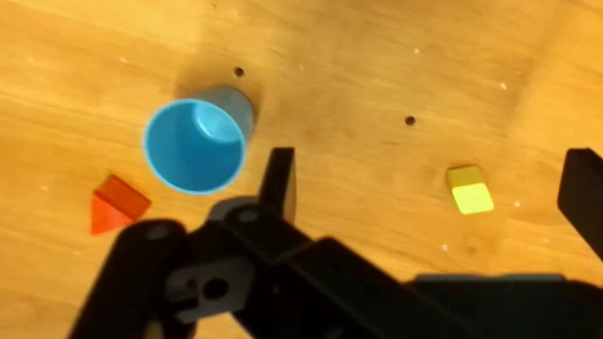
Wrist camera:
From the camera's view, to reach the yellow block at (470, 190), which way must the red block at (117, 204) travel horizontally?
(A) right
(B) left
(A) right
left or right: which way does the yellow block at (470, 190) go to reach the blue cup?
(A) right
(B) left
(B) left
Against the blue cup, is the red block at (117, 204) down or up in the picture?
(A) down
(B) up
(A) down
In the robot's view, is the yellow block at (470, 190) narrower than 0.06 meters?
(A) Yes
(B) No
(A) Yes
